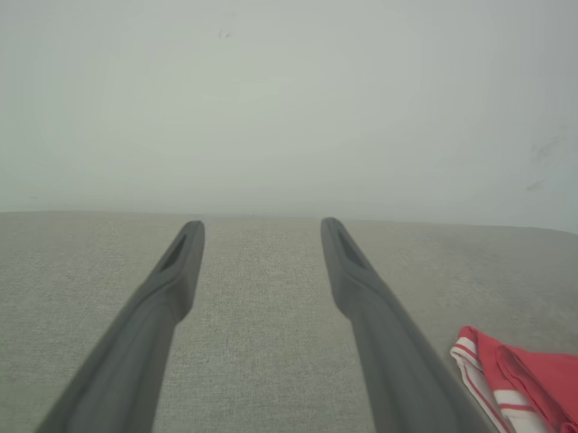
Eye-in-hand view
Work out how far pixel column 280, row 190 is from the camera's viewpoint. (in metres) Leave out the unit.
0.637

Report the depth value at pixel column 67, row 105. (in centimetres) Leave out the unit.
50.1

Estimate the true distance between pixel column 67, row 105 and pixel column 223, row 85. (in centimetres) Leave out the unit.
28.5

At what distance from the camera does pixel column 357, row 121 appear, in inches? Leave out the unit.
23.2

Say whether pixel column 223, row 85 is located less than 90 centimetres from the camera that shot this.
yes

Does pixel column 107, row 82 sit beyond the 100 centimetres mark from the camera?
no

